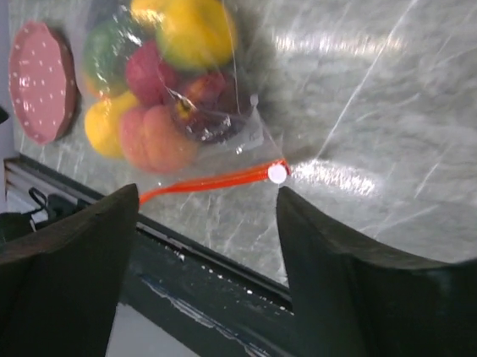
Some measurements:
Q1. Packing a shelf left to right in the order shown in the photo, does the orange-red zip strip go in before or after the yellow fruit seen at (102, 116)?
A1. After.

Q2. If a robot sorting these two by position mixed up its rule and ordered them right-to-left instead of left-to-right, which comes first, the yellow fruit seen at (102, 116) or the orange-red zip strip?
A2. The orange-red zip strip.

